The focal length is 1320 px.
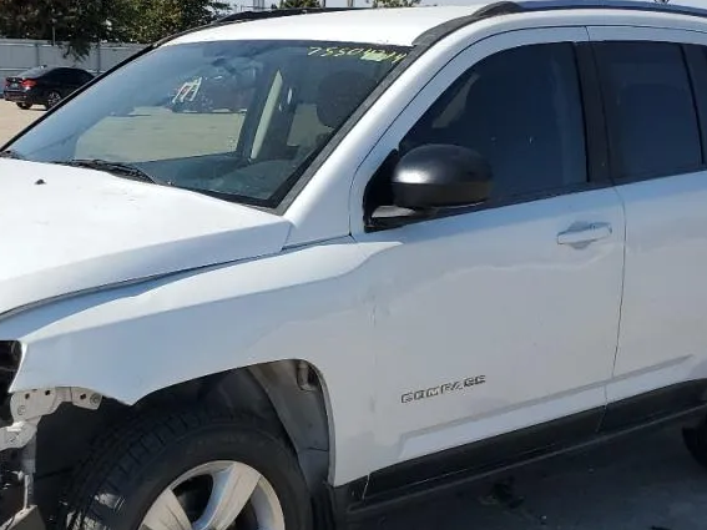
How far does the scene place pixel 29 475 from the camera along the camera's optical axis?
10.9ft

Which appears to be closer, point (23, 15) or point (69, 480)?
point (69, 480)

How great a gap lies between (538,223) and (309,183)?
932 millimetres

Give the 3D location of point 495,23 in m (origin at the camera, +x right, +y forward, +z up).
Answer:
(0.47, 4.58, 0.81)

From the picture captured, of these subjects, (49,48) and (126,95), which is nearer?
(126,95)

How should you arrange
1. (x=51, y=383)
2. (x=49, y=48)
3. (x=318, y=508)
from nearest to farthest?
(x=51, y=383) < (x=318, y=508) < (x=49, y=48)

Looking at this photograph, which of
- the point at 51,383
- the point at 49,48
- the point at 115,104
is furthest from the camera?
the point at 49,48

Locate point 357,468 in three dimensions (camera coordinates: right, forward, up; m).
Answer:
(0.01, 4.04, -0.62)

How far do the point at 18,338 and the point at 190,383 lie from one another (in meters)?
0.63

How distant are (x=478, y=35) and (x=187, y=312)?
5.21 ft

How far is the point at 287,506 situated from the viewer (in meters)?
3.79

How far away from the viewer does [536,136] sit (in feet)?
15.4

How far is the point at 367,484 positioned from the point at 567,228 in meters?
1.17

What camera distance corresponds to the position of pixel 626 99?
507 centimetres

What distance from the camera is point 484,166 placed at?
4023 millimetres

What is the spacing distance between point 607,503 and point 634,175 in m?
1.42

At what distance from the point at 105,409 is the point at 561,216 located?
1.81m

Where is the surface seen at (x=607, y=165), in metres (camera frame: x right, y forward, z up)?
(0.91, 4.90, 0.36)

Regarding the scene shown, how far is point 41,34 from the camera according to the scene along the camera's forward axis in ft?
193

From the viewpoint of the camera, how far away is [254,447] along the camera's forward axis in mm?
3624

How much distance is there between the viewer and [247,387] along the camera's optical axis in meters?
3.87

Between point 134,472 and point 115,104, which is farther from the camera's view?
point 115,104

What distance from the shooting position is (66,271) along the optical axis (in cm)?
334
